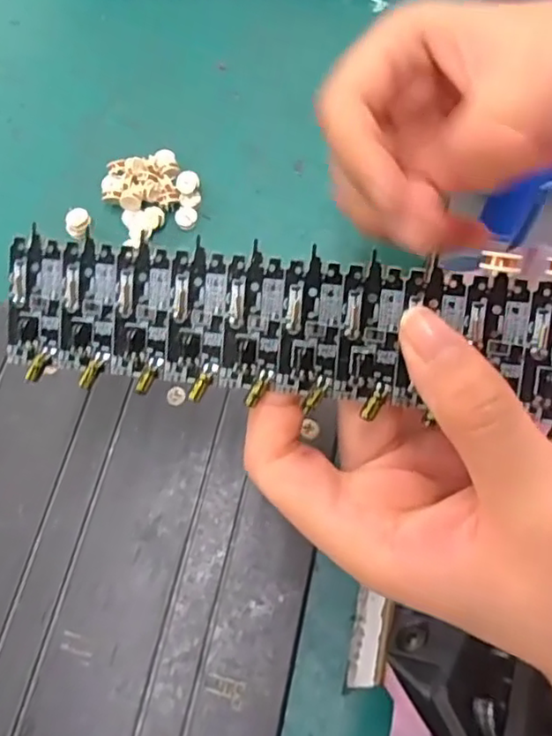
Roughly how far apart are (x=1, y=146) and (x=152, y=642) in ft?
0.765

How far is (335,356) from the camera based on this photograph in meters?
0.170

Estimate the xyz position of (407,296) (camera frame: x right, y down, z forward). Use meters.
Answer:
(0.035, -0.020, 0.164)

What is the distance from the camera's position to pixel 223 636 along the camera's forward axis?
22.6 centimetres

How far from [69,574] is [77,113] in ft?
0.702

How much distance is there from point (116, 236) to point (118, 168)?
0.034 meters

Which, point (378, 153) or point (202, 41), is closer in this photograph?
point (378, 153)

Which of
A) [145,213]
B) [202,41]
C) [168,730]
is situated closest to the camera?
[168,730]

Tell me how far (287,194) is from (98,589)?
179 millimetres

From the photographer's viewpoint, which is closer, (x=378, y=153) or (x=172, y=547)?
(x=378, y=153)

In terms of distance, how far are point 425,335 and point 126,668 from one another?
0.497ft

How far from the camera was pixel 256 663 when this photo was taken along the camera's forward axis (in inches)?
8.80

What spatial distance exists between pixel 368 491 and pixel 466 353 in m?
0.046

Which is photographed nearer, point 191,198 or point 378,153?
point 378,153

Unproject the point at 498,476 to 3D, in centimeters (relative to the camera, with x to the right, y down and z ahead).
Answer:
(5.2, 2.4, 15.3)

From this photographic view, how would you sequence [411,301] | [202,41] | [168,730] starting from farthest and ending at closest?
[202,41], [168,730], [411,301]

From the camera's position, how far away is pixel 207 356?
17.5cm

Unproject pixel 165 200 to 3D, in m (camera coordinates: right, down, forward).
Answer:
(-0.051, -0.078, 0.278)

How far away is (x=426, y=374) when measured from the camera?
156 mm

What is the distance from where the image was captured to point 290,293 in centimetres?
16.7

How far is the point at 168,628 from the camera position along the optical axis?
0.227m

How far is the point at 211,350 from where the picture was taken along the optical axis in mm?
174

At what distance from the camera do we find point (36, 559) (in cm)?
23.3
